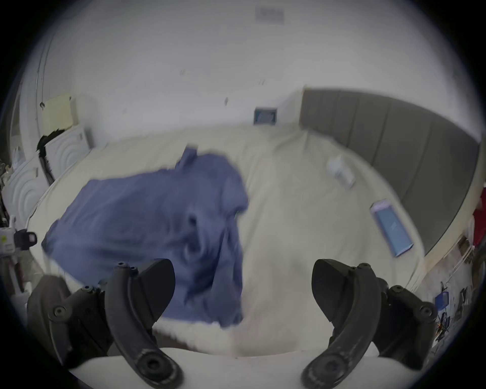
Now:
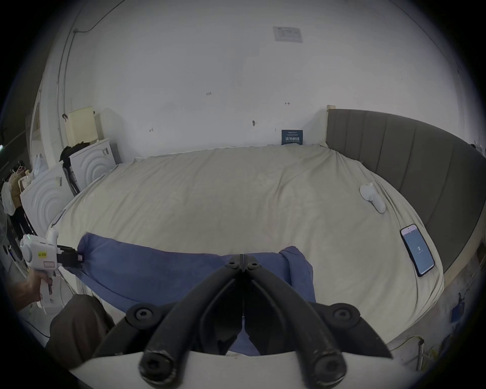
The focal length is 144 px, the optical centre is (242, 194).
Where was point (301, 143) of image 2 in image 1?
[274, 121]
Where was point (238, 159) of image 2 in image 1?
[205, 136]
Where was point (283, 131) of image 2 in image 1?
[256, 110]
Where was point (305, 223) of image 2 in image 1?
[260, 192]
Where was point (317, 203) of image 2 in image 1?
[277, 174]
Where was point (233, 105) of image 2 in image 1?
[206, 84]
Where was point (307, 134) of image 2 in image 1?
[281, 113]
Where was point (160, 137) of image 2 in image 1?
[132, 119]
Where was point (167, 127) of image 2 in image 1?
[139, 108]
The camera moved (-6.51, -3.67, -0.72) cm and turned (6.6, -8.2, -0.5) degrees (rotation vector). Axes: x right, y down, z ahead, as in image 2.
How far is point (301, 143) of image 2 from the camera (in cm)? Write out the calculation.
Same point in image 1: (274, 121)
Lens distortion: too large to triangulate
Depth ≈ 108.7 cm
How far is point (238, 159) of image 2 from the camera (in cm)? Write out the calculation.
Same point in image 1: (205, 136)
Lens distortion: too large to triangulate
Depth ≈ 76.6 cm
